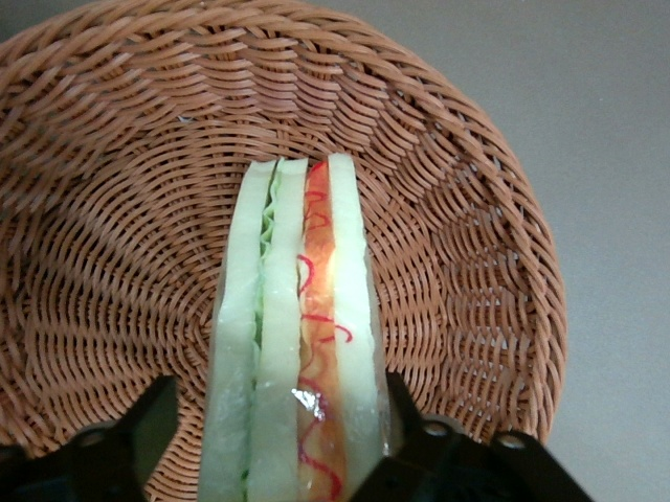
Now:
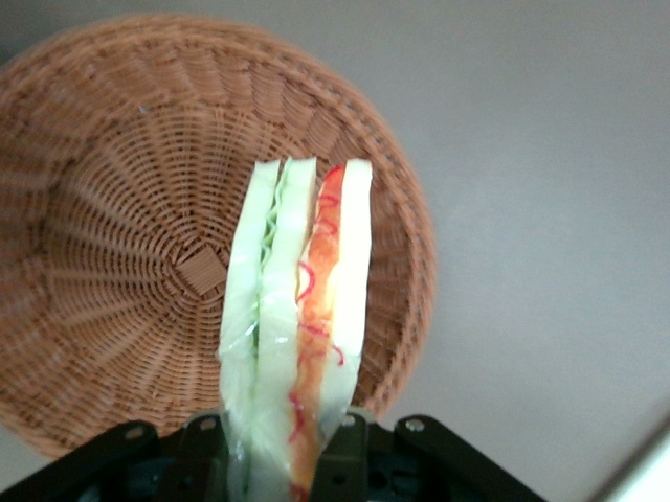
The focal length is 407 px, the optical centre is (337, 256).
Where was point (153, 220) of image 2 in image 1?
[180, 265]
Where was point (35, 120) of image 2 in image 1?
[34, 117]
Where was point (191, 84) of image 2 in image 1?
[256, 88]
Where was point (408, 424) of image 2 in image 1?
on the gripper
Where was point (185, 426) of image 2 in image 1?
on the gripper
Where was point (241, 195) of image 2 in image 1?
hidden
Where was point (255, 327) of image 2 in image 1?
moved
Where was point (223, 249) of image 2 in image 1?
hidden
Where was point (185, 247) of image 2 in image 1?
hidden
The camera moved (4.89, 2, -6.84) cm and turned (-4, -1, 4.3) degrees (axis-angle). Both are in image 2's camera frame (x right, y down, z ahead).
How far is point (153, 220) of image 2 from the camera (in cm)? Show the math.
Match in image 1: (180, 265)
Lens distortion: small
Corrected for the turn = (180, 265) rotated by (4, 1, -4.3) degrees = (188, 248)
Disparity in x = 188 − 153 = 35 px
Pixels from centre = 188 − 337 = -149 px
Depth = (focal length × move right − pixels from centre × move ahead) / disparity = (407 × 4.89 − (-149) × (-6.84)) / 35 = (1990.23 − 1019.16) / 35 = 971.07 / 35 = 27.7 cm
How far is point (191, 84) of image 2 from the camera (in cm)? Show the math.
Match in image 1: (256, 88)
Lens distortion: small
Corrected for the turn = (256, 88) rotated by (4, 1, -4.3) degrees = (247, 61)
Disparity in x = 247 − 191 = 56 px
Pixels from centre = 247 − 337 = -90 px
Depth = (focal length × move right − pixels from centre × move ahead) / disparity = (407 × 4.89 − (-90) × (-6.84)) / 56 = (1990.23 − 615.6) / 56 = 1374.63 / 56 = 24.5 cm
